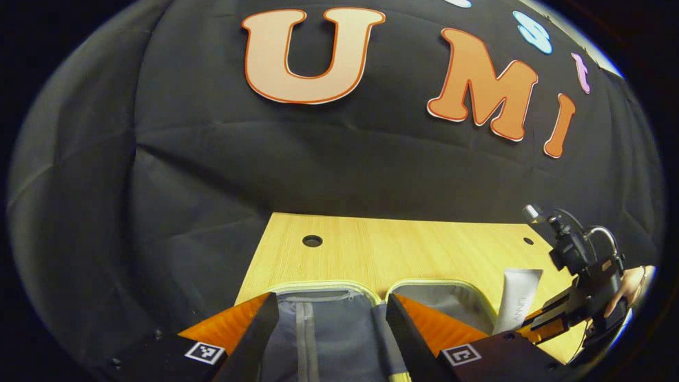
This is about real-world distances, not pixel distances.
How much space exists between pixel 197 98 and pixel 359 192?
0.537 m

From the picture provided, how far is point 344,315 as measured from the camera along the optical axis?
0.332 metres

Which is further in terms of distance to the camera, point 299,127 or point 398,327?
point 299,127

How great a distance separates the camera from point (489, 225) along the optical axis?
0.734 meters

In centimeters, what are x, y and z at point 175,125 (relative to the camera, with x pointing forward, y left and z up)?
(44.5, 43.3, 21.1)

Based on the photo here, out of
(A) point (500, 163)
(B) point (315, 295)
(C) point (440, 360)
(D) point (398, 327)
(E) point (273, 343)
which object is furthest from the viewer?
(A) point (500, 163)

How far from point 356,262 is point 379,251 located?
3.24 inches

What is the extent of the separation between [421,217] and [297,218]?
418 mm

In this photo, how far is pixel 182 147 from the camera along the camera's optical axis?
0.489 meters

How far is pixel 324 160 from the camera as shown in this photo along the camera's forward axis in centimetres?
57.1

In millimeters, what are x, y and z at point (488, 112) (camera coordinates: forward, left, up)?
(463, -402, 254)

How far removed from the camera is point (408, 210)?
69.2 cm

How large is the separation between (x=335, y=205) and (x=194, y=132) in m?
0.478

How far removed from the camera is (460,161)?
0.571 m

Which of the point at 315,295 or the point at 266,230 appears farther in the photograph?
the point at 266,230

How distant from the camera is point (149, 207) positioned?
1.600 ft

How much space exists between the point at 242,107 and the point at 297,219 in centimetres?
43.0

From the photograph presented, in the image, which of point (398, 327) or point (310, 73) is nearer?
point (398, 327)

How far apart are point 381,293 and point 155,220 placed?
0.694m

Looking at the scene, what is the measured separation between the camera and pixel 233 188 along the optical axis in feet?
2.005

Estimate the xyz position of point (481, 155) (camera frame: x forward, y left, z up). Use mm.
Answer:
(556, -422, 130)

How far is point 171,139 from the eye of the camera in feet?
1.520

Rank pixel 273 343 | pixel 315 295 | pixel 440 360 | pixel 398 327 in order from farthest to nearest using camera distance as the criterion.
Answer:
1. pixel 315 295
2. pixel 273 343
3. pixel 398 327
4. pixel 440 360
